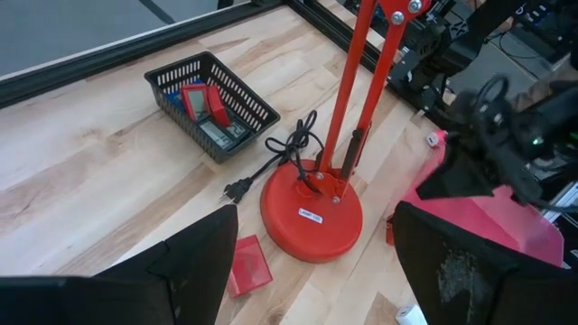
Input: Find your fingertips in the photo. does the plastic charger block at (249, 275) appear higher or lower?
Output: The plastic charger block at (249, 275) is lower in the photo.
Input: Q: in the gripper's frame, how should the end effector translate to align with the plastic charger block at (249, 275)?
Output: To point right at the plastic charger block at (249, 275), I need to shift 2.2 inches left and 6.6 inches down.
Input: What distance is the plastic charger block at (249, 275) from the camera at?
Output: Measured from the camera, the plastic charger block at (249, 275) is 12.6 inches away.
